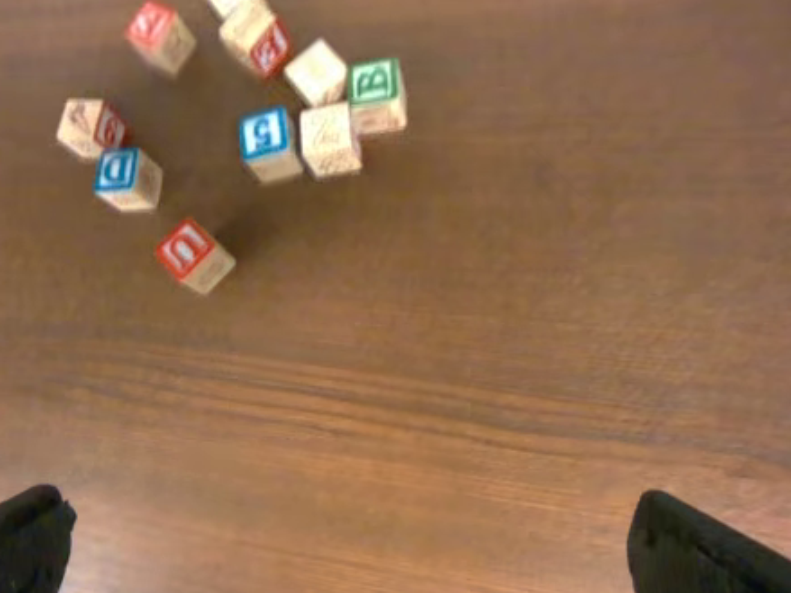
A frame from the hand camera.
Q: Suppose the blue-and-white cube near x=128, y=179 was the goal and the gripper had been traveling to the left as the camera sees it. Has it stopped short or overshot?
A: stopped short
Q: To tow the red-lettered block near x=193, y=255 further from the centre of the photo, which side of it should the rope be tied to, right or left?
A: left
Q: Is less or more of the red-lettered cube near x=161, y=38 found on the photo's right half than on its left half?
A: less
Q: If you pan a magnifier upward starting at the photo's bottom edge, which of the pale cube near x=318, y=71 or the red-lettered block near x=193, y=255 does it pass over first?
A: the red-lettered block
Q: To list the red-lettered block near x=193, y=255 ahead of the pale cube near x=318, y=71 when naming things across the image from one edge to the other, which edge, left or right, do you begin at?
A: left
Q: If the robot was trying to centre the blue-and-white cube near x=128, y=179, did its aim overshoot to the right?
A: yes
